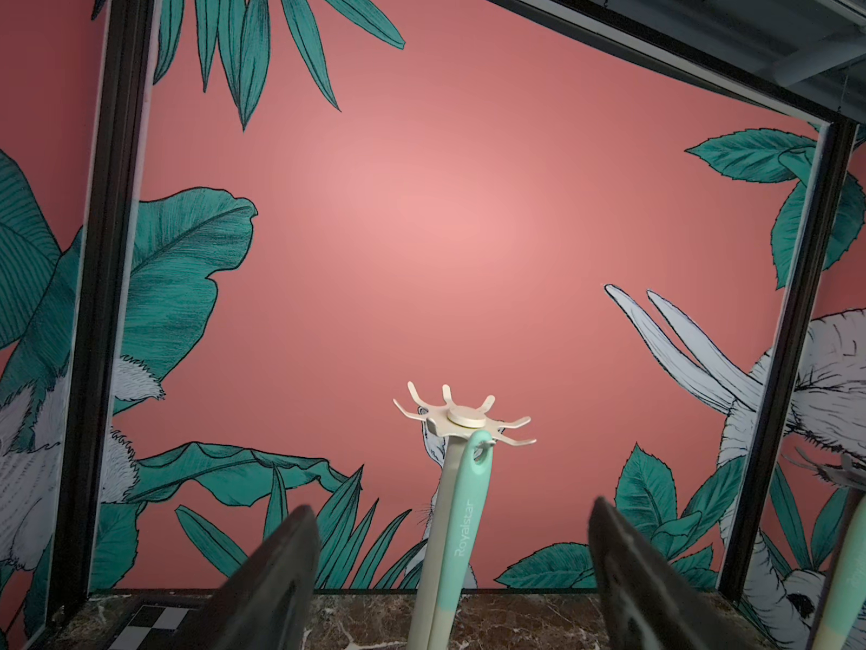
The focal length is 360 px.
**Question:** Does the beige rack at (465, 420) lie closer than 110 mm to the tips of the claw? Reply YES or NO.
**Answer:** NO.

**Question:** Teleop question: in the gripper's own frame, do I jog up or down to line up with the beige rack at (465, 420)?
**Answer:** Down.

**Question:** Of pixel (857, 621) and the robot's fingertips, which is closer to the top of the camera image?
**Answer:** The robot's fingertips.

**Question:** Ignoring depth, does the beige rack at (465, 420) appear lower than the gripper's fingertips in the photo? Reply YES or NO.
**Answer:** NO.

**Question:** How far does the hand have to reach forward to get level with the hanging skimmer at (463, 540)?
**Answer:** 7.5 cm.

